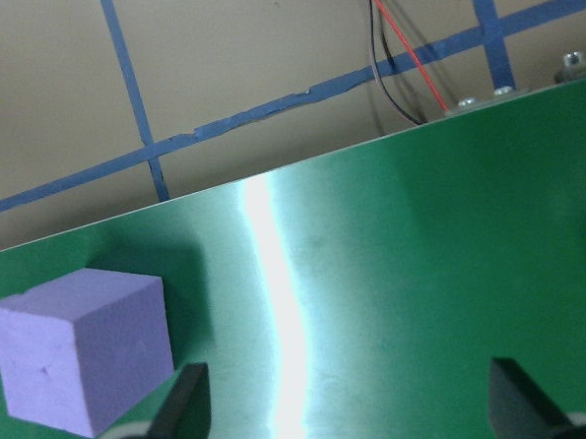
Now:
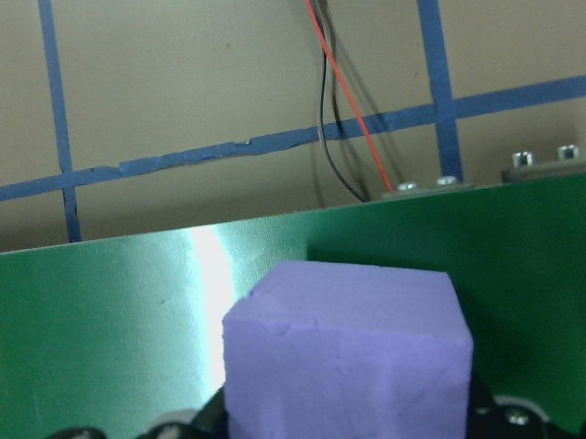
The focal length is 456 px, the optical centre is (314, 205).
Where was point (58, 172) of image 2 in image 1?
[141, 146]
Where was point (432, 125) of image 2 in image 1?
[481, 46]
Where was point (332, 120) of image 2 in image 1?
[383, 58]
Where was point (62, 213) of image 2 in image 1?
[151, 182]
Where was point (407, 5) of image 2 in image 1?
out of view
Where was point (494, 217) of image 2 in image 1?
[552, 116]
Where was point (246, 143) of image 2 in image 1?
[306, 92]
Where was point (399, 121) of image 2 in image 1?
[448, 48]
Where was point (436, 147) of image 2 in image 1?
[487, 66]
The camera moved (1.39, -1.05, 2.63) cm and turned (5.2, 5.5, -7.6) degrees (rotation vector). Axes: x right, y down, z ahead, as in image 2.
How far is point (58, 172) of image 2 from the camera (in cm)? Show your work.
In image 1: (141, 146)
Lens distortion: small
Corrected for the turn = (141, 146) rotated by (-5.2, -5.5, 7.6) degrees = (98, 160)
Disparity in x = 98 - 58 = 40 px
Pixels from centre = 98 - 314 = -216 px
Depth = (focal length × move right - pixels from centre × move ahead) / disparity = (456 × 1.39 - (-216) × 2.63) / 40 = (633.84 - (-568.08)) / 40 = 1201.92 / 40 = 30.0 cm
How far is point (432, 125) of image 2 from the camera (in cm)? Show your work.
In image 1: (481, 46)
Lens distortion: small
Corrected for the turn = (481, 46) rotated by (-5.2, -5.5, 7.6) degrees = (445, 114)
Disparity in x = 445 - 432 = 13 px
Pixels from centre = 445 - 314 = 131 px
Depth = (focal length × move right - pixels from centre × move ahead) / disparity = (456 × 1.39 - 131 × 2.63) / 13 = (633.84 - 344.53) / 13 = 289.31 / 13 = 22.3 cm
